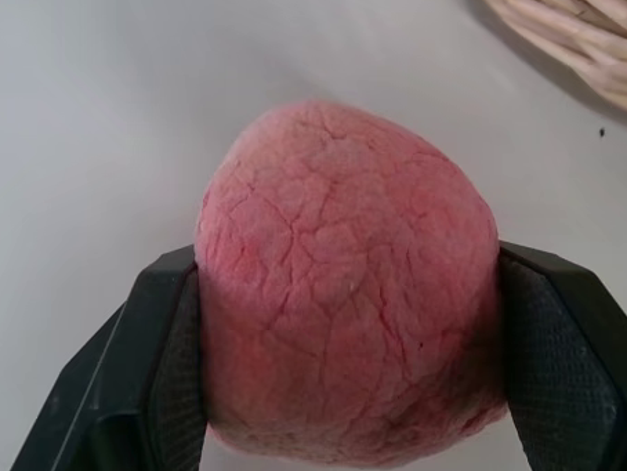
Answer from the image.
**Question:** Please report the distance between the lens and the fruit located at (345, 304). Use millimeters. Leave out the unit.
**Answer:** 74

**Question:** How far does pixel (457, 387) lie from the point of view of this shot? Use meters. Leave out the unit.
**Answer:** 0.080

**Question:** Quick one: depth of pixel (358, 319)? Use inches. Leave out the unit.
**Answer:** 2.9

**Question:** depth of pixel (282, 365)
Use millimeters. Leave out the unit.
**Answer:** 74

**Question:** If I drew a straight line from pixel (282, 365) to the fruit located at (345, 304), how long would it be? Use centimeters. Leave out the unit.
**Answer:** 1.2

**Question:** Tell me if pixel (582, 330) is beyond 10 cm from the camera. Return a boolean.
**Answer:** False

